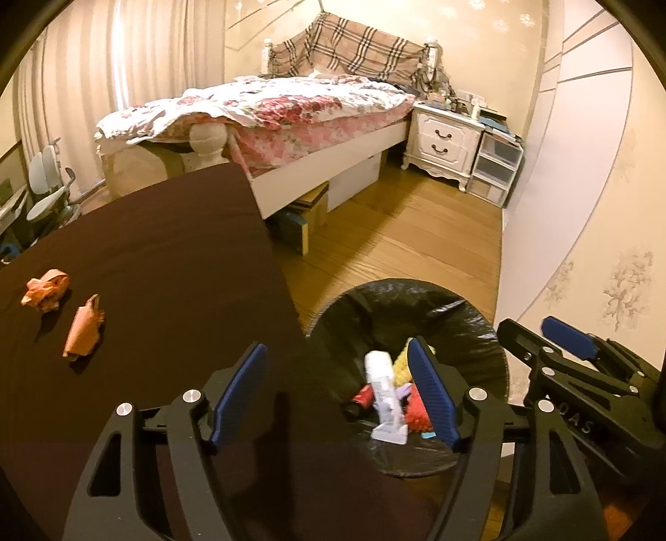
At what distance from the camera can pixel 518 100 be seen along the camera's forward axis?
1228mm

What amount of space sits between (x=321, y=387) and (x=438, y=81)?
91.02 inches

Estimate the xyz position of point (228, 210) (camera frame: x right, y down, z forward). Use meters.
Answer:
(-0.114, -0.075, 0.251)

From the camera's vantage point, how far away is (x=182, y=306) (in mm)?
165

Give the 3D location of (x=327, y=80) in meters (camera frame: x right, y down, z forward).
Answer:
(-0.052, -1.454, 1.450)

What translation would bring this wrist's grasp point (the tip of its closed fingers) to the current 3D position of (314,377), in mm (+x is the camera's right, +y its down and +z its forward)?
(-11, 21, 7)

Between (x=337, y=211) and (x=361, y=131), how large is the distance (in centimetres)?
44.5

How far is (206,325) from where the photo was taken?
0.511 feet

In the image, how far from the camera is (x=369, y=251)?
44.55 inches

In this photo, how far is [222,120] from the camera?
45.2 cm

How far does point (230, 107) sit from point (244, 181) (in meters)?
0.39

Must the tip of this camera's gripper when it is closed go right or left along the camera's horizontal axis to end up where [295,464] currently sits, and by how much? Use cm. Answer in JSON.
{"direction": "left", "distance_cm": 1.9}

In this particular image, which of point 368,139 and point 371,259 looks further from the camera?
point 368,139

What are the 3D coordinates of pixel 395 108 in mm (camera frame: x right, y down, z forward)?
(365, -1032, 1258)

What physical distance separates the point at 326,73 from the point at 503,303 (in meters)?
2.36

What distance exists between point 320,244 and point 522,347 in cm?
105.6

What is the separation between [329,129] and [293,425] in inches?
39.97

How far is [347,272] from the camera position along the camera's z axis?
1.03m

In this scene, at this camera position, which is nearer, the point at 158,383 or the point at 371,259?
the point at 158,383

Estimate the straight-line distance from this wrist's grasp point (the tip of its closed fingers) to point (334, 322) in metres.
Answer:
0.21

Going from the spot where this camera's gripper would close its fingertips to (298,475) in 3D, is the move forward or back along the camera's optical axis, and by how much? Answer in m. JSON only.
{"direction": "back", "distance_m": 0.032}

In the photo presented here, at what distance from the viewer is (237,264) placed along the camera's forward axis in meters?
0.20

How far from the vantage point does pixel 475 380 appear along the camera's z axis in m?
0.30

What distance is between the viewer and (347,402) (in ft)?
0.97

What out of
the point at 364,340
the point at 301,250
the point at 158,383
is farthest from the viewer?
the point at 301,250

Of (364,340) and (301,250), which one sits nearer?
(364,340)

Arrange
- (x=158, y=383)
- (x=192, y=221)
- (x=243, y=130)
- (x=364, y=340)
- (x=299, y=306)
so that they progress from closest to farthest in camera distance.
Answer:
(x=158, y=383)
(x=192, y=221)
(x=364, y=340)
(x=243, y=130)
(x=299, y=306)
